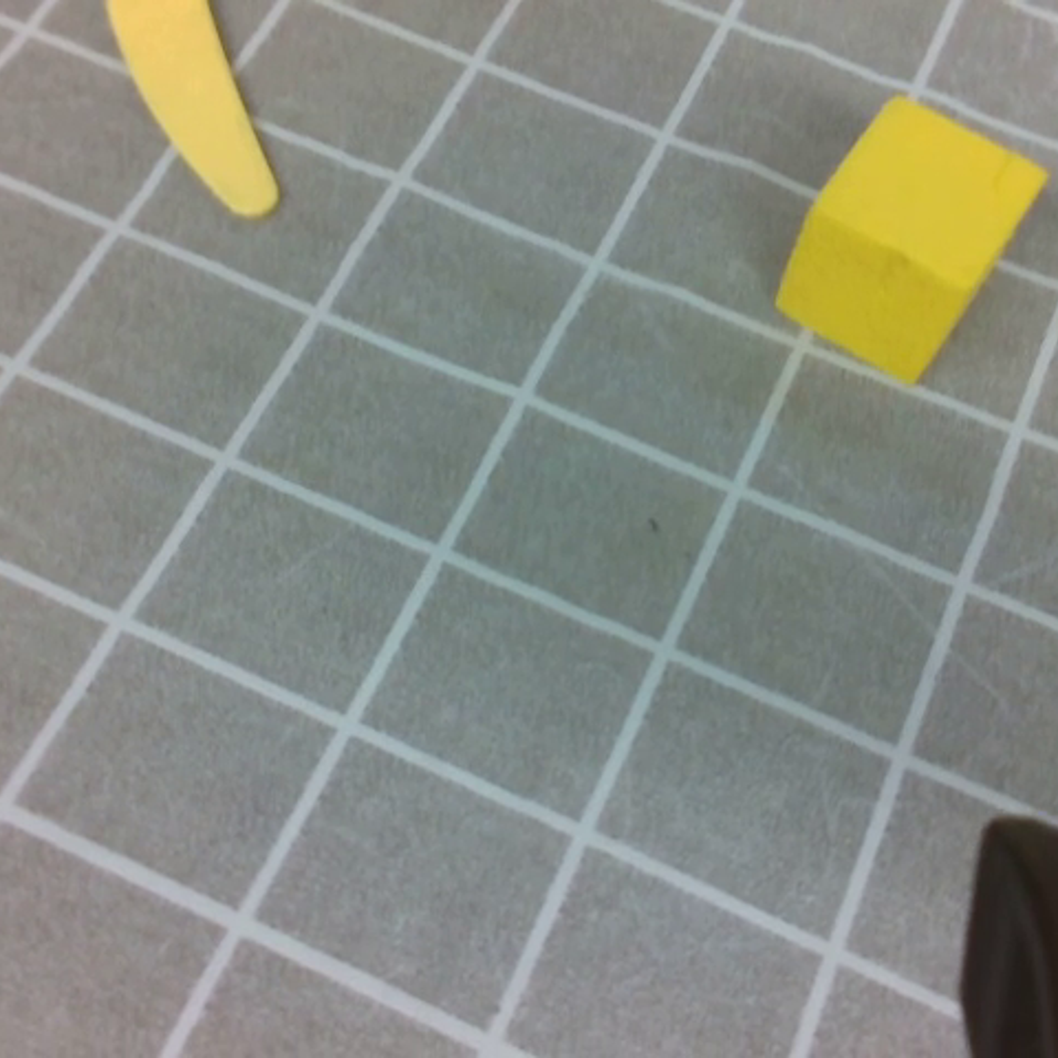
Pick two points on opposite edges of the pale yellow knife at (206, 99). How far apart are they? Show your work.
Real size ≈ 1.9 cm
Edges: (156, 118), (236, 88)
Size in pixels = √((236 - 156)² + (118 - 88)²) = 85 px
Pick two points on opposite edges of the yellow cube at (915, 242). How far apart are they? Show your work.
Real size ≈ 3.5 cm
Edges: (826, 188), (980, 282)
Size in pixels = √((980 - 826)² + (282 - 188)²) = 180 px
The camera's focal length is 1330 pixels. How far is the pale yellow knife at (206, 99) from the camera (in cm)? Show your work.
Distance = focal length × real size / size in pixels = 1330 × 1.9 / 85 = 29.7 cm
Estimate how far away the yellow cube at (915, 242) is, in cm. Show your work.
Distance = focal length × real size / size in pixels = 1330 × 3.5 / 180 = 25.9 cm
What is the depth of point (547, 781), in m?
0.25
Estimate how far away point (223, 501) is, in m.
0.27
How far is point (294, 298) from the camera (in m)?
0.29
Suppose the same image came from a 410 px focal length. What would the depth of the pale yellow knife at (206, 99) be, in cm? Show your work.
Distance = focal length × real size / size in pixels = 410 × 1.9 / 85 = 9.2 cm
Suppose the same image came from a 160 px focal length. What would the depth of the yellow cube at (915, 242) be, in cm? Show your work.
Distance = focal length × real size / size in pixels = 160 × 3.5 / 180 = 3.1 cm
